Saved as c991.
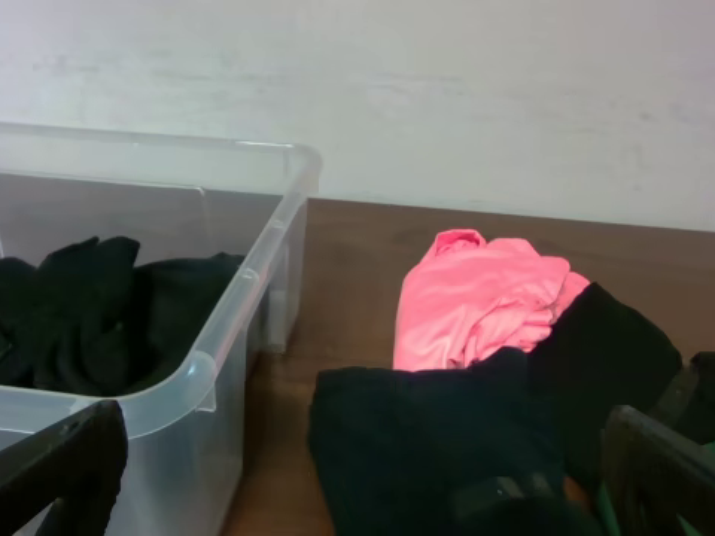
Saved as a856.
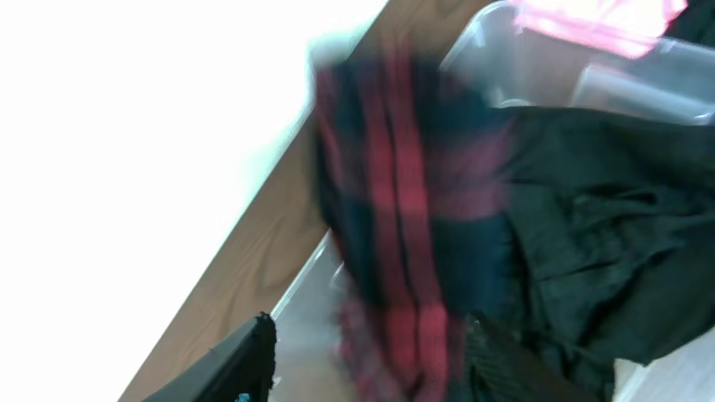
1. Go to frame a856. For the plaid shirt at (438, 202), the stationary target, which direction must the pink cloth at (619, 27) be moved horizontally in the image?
left
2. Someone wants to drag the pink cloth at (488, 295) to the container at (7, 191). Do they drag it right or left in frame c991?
left
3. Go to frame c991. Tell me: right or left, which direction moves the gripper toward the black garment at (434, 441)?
right
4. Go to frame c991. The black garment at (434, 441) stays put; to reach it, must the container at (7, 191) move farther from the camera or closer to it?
closer
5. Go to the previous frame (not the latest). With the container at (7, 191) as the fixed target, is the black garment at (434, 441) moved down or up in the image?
up
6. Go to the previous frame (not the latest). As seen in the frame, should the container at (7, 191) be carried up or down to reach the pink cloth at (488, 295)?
down
